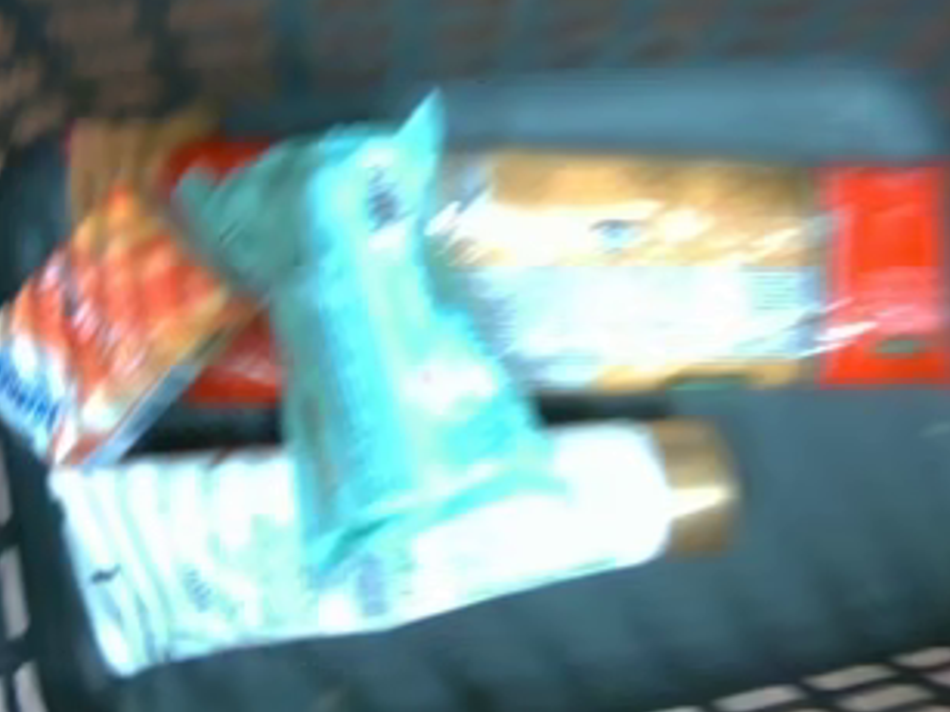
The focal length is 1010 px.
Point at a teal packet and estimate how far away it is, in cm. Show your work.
Location: (413, 425)
Edge pixels: (303, 141), (429, 526)
Apparent size = sqrt((429 - 303)**2 + (526 - 141)**2) = 405 px
True size ~ 12.6 cm
Depth = focal length * true size / apparent size = 1010 * 12.6 / 405 = 31.4 cm
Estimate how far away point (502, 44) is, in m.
0.331
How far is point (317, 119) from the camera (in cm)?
34.8
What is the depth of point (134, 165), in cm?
32.2
